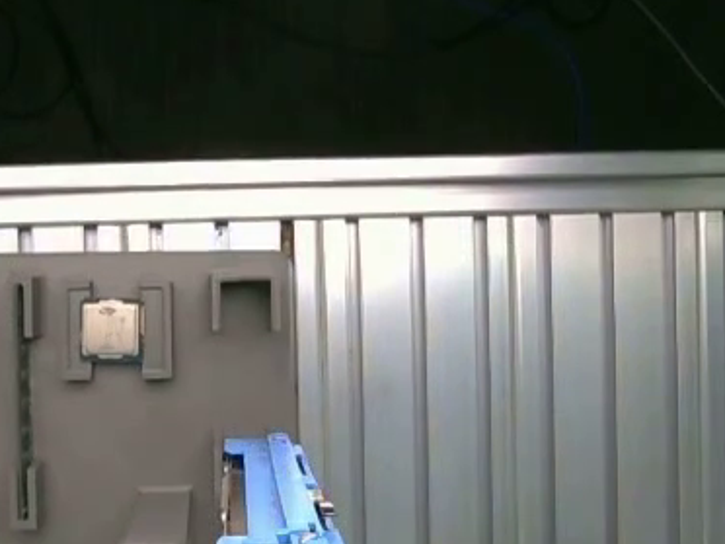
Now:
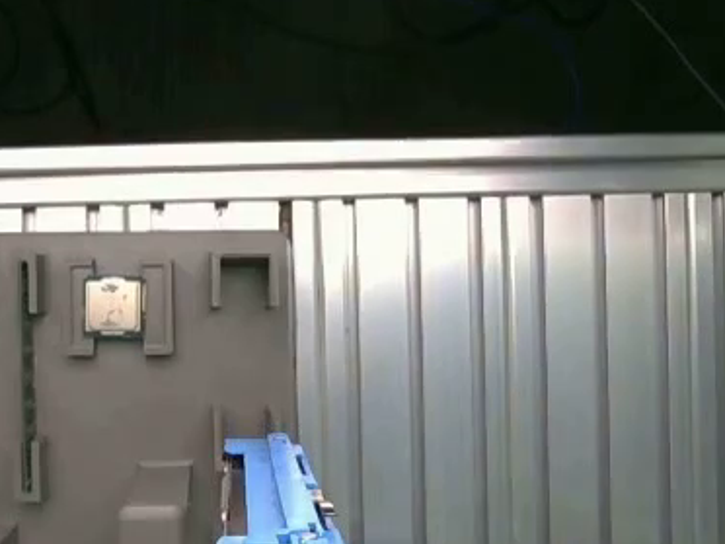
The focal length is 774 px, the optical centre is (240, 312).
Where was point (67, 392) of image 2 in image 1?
[64, 417]
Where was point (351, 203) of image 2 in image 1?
[354, 223]
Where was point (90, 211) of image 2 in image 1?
[87, 231]
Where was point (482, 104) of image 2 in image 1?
[484, 107]
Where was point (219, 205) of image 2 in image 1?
[219, 225]
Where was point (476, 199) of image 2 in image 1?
[482, 218]
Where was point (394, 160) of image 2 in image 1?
[397, 179]
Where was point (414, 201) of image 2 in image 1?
[418, 220]
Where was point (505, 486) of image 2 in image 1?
[511, 511]
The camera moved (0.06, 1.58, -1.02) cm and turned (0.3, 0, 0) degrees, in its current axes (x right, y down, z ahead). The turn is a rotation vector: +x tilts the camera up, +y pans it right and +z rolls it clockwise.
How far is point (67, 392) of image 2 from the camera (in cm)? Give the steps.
Match in image 1: (64, 417)
Lens distortion: small
Corrected for the turn = (64, 417) rotated by (-0.3, 0, 0) degrees = (64, 421)
Disparity in y = 421 - 392 = 29 px
Pixels from centre = 421 - 312 = 109 px
Depth = (focal length × move down - pixels from centre × move ahead) / disparity = (774 × 1.58 - 109 × (-1.02)) / 29 = (1222.92 - (-111.18)) / 29 = 1334.1 / 29 = 46.0 cm
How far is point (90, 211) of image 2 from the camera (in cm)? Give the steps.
Match in image 1: (87, 231)
Lens distortion: small
Corrected for the turn = (87, 231) rotated by (-0.3, 0, 0) degrees = (87, 235)
Disparity in y = 235 - 211 = 24 px
Pixels from centre = 235 - 312 = -77 px
Depth = (focal length × move down - pixels from centre × move ahead) / disparity = (774 × 1.58 - (-77) × (-1.02)) / 24 = (1222.92 - 78.54) / 24 = 1144.38 / 24 = 47.7 cm
